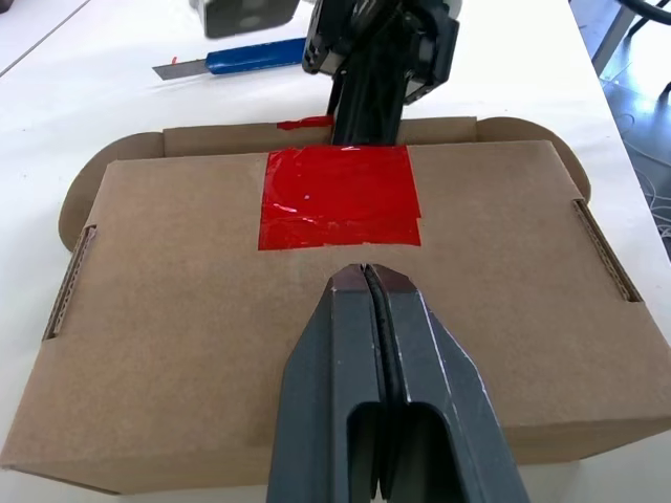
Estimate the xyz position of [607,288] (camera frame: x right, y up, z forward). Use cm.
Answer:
(7.1, -0.9, 10.7)

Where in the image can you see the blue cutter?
(267, 55)

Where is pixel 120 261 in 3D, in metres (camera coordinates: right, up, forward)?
(-0.059, -0.002, 0.112)

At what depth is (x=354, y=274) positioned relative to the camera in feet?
0.270

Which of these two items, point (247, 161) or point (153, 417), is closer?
point (153, 417)

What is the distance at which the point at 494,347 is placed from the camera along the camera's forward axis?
96mm

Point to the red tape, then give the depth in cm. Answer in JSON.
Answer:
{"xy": [340, 198], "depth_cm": 12.4}

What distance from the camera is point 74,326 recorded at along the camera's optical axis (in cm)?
10.0

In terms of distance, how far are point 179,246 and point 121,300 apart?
2.1cm

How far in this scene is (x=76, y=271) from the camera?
0.110m

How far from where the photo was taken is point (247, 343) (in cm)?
9.6

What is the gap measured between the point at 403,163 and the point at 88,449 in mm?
111

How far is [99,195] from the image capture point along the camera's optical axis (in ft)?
0.409

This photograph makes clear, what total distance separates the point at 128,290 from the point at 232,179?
4.5cm

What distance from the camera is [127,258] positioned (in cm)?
11.3

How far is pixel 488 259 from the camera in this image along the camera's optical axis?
11.2 centimetres

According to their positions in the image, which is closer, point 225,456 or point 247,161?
point 225,456
